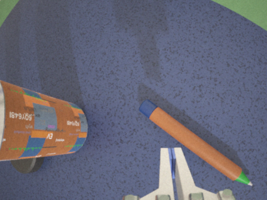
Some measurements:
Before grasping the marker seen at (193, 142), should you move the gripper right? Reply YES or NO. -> YES.
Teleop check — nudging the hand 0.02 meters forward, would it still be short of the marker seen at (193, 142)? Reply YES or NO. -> YES.
